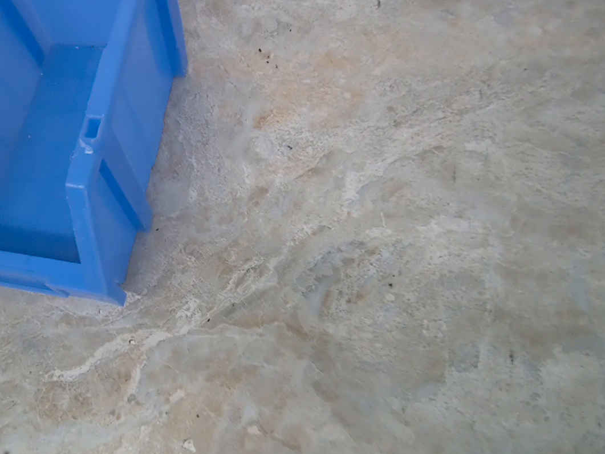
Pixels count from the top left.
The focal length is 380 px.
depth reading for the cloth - Not in this picture.
the point at [494, 384] camera distance - 27 cm.
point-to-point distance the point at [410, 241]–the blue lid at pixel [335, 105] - Can't see any blue lid.
Euclidean the point at [406, 409]–the point at [547, 435] - 8 cm.
dist the bin at pixel [95, 200] to the point at [587, 392] - 31 cm.
